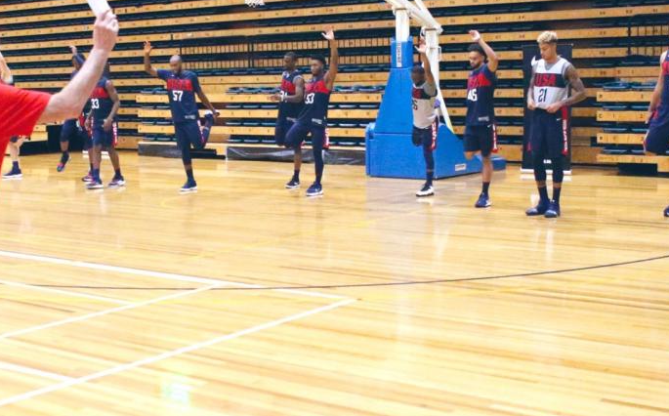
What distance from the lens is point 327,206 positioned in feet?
33.7

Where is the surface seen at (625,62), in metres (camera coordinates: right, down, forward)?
(4.10, -2.05, 13.60)

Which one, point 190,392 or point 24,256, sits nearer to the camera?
point 190,392

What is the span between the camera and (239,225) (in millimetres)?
9110

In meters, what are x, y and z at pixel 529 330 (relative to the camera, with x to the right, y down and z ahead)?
(1.01, 0.63, 5.03)

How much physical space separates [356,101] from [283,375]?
1164cm

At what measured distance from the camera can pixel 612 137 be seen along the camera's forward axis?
13.1m

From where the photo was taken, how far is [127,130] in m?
20.0

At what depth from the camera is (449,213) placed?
31.2ft

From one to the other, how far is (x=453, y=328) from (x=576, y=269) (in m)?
1.82

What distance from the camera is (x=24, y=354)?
479 centimetres

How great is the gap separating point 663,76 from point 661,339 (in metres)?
4.39

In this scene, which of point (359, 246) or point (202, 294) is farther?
point (359, 246)

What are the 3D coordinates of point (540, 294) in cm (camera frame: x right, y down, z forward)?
(124, 52, 586)

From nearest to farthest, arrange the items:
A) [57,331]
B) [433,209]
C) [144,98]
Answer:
[57,331] → [433,209] → [144,98]

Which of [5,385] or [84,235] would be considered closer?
[5,385]

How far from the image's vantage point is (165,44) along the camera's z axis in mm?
19136

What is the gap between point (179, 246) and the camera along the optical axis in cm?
794

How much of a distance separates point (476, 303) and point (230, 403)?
84.0 inches

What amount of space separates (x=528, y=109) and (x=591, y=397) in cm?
558

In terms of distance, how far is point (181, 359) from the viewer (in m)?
4.64

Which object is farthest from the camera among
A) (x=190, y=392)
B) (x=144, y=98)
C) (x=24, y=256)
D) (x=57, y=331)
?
(x=144, y=98)

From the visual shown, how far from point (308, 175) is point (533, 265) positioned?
734cm
